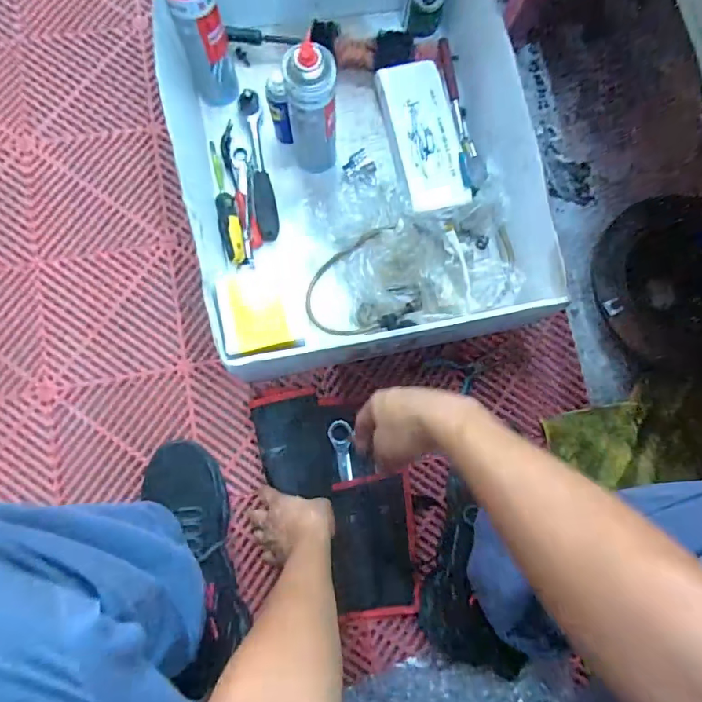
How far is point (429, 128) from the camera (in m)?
0.713
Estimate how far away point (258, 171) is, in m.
0.720
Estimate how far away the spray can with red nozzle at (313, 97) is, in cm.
64.6
